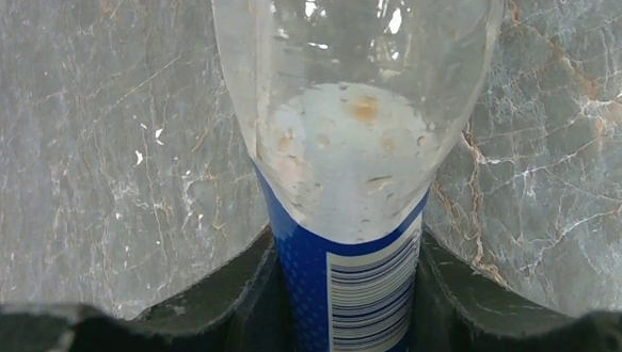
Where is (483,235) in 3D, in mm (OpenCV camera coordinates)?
(78, 27, 202)

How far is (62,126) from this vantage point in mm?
397

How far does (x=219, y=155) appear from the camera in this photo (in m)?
0.296

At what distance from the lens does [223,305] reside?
0.263ft

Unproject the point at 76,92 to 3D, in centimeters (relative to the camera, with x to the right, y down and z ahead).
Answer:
(-18.9, -6.8, 39.1)

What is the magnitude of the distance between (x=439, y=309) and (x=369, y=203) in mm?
22

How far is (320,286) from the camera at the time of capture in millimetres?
92

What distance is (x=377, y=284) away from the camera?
0.300 ft

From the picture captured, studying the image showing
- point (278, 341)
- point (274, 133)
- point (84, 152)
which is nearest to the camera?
point (274, 133)

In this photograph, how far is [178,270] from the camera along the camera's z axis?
12.13 inches

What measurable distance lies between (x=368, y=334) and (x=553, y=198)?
128mm

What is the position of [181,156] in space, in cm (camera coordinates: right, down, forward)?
(-8.5, -1.3, 31.5)

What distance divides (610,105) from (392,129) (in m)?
0.148

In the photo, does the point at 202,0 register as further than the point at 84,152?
No

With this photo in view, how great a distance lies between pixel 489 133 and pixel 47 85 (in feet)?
1.241

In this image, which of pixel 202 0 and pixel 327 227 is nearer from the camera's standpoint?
pixel 327 227

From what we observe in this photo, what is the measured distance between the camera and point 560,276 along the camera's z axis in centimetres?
18.3

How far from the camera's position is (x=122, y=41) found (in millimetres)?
363

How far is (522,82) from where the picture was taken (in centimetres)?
19.7

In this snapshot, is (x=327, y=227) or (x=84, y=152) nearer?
(x=327, y=227)

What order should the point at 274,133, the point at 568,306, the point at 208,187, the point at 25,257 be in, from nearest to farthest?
the point at 274,133
the point at 568,306
the point at 208,187
the point at 25,257

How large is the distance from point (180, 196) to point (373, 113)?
0.836 ft

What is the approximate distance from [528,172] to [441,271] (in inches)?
4.81
